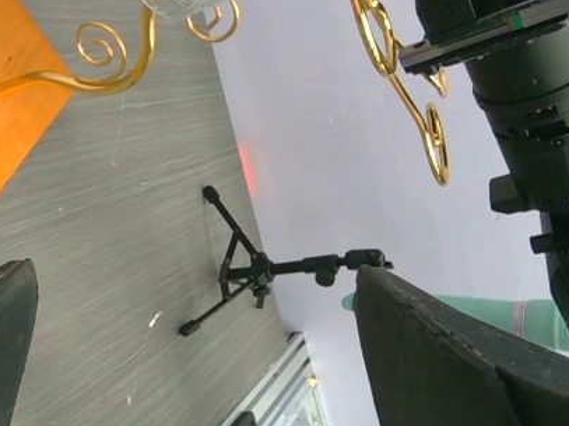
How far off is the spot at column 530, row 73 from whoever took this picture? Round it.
28 cm.
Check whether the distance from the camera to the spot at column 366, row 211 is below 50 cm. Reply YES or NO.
NO.
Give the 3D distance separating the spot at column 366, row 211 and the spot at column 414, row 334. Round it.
75 cm.
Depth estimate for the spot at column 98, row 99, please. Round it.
60 cm.
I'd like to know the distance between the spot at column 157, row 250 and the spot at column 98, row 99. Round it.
17 cm.
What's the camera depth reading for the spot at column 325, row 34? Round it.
81 cm.
